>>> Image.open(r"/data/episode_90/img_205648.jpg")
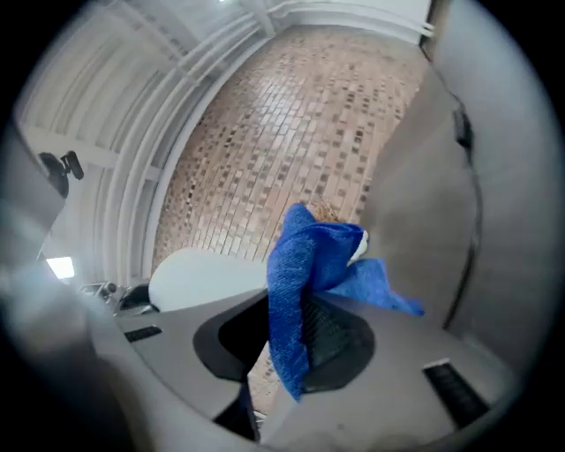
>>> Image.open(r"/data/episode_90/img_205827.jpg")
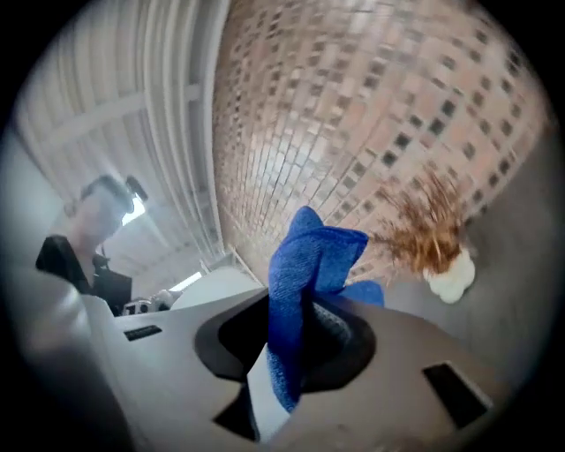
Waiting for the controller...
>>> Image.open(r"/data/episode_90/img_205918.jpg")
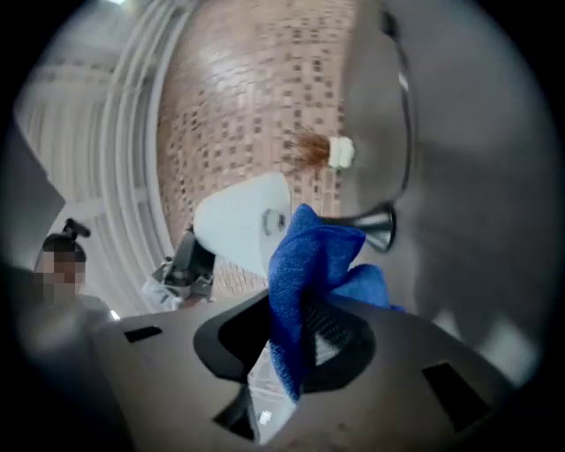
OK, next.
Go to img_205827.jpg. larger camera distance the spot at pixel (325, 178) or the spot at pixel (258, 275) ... The spot at pixel (258, 275).
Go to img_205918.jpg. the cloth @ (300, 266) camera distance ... 95 millimetres.
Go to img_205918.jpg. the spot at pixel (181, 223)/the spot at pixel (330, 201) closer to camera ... The spot at pixel (330, 201).
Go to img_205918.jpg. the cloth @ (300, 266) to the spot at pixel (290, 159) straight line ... 749 millimetres.
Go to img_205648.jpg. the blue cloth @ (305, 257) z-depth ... 102 millimetres.
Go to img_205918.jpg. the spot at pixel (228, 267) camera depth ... 1134 millimetres.
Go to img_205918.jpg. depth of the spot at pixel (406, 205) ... 153 millimetres.
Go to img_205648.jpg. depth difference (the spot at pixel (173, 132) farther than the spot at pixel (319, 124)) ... 496 millimetres.
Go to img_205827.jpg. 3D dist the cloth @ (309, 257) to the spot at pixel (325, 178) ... 552 millimetres.
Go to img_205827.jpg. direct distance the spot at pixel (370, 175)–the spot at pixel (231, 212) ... 1532 millimetres.
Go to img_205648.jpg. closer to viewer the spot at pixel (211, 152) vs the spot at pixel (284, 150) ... The spot at pixel (284, 150).
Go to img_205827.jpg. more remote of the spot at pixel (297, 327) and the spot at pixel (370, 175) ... The spot at pixel (370, 175).
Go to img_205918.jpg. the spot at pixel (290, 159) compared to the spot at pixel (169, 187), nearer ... The spot at pixel (290, 159).
